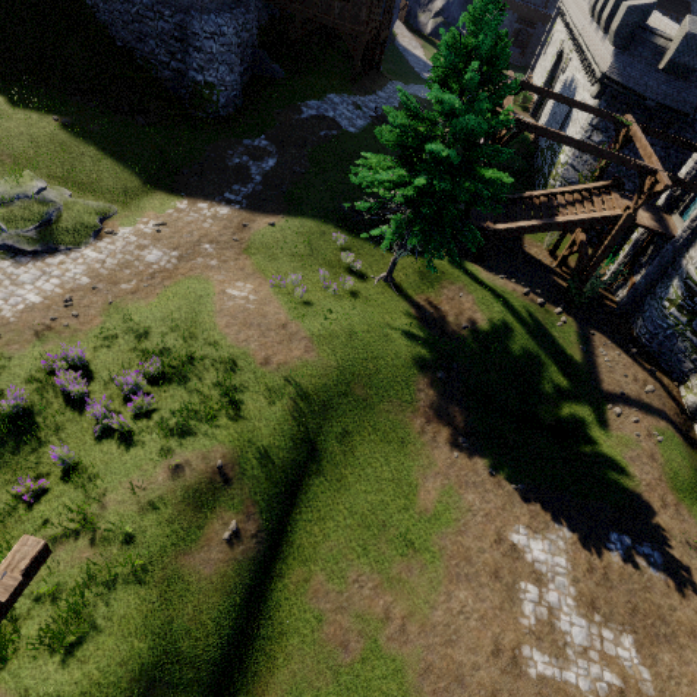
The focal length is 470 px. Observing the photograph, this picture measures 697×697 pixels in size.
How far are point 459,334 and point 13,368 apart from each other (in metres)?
14.2

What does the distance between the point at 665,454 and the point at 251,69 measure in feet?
90.9

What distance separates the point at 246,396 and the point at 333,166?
13450 millimetres

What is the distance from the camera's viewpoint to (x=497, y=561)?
43.1 feet

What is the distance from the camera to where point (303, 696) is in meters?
10.7

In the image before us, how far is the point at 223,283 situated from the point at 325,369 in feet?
18.6

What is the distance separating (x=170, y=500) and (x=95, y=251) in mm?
11325

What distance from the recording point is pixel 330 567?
12.5 metres

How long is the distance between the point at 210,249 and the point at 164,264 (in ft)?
6.09

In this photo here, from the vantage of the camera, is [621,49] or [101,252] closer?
[101,252]

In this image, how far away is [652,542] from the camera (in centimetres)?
1404

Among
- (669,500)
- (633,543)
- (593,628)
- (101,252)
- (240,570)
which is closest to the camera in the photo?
(240,570)

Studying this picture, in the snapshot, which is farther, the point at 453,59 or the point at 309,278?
the point at 309,278

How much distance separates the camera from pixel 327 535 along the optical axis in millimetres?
13050

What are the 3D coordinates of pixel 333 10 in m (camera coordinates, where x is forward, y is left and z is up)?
(25.62, 0.82, 19.20)

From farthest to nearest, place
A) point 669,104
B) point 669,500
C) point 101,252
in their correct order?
1. point 669,104
2. point 101,252
3. point 669,500

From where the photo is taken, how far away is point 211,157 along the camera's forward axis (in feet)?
73.8

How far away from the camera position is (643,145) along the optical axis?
59.6 ft

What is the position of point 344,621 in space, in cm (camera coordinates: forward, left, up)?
(1179, 2, -654)

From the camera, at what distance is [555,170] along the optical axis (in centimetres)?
2823

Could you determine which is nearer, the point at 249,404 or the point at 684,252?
the point at 249,404

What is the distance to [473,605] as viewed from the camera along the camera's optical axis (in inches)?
484

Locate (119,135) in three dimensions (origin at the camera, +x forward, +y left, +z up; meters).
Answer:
(22.10, 10.45, 9.90)
